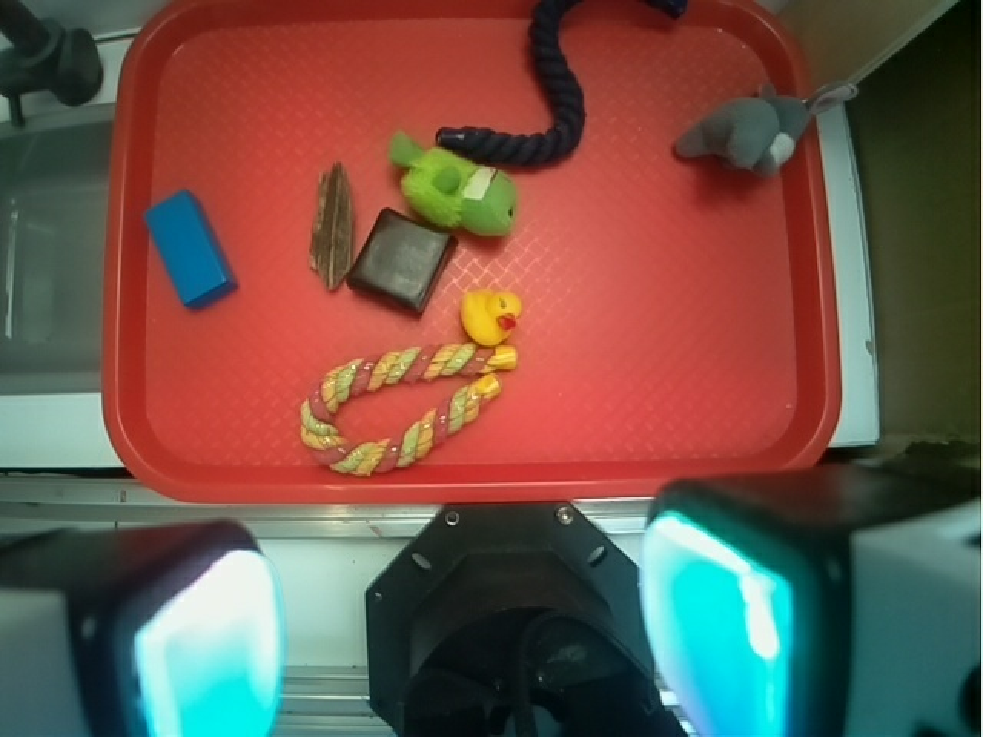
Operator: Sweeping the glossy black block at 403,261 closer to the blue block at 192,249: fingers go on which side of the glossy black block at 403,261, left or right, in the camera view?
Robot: Right
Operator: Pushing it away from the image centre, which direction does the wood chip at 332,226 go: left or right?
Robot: Left
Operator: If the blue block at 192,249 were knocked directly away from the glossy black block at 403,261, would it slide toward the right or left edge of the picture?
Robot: Left
